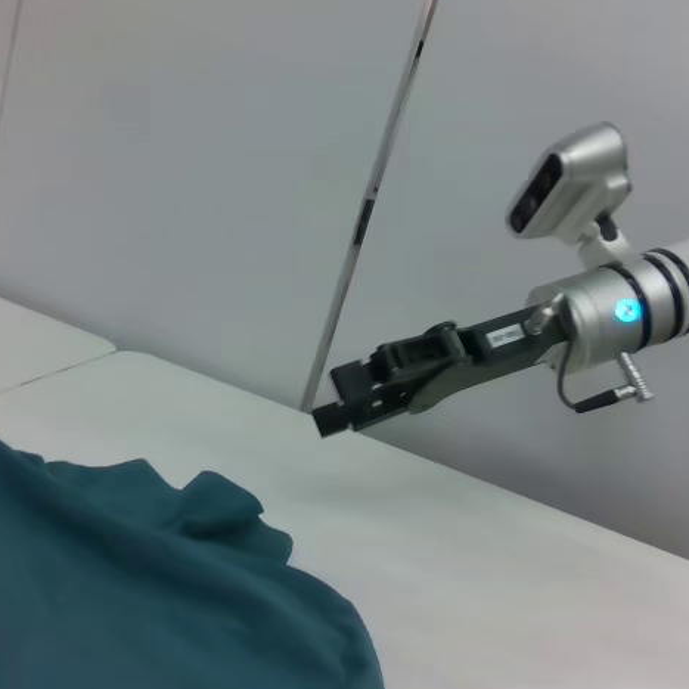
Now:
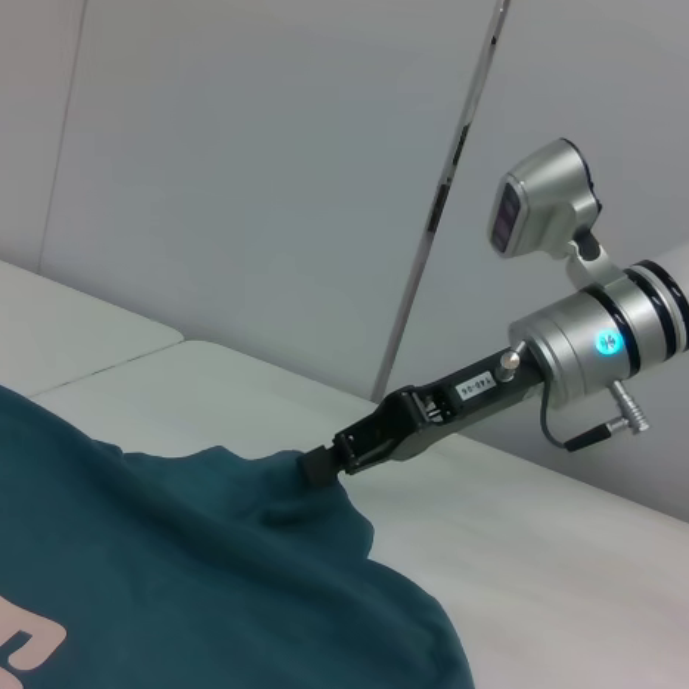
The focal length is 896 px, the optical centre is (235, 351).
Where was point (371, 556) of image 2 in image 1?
[289, 563]
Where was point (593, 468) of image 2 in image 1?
[511, 474]
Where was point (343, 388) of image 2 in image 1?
[272, 399]
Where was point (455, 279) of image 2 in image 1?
[379, 292]
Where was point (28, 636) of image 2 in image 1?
out of view
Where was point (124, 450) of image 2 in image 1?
[46, 460]
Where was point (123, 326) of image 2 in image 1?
[53, 337]
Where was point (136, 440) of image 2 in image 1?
[59, 450]
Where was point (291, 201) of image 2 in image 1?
[221, 214]
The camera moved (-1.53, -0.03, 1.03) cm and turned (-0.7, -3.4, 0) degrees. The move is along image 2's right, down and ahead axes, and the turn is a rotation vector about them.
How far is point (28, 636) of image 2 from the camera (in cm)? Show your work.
In image 1: out of view, so can't triangulate
Depth by eye ~ 39.8 cm
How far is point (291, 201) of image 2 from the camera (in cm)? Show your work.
In image 1: (221, 214)
Lens distortion: small
Without the rotation = (221, 214) rotated by (0.7, 3.4, 0) degrees = (274, 203)
Shift in x = 274 - 291 = -17 px
Pixels from centre = 274 - 235 = 39 px
Depth = (focal length * move right - pixels from centre * move ahead) / shift = (896 * (-1.53) - 39 * 1.03) / (-17) = (-1370.88 - 40.17) / (-17) = -1411.05 / (-17) = 83.0 cm
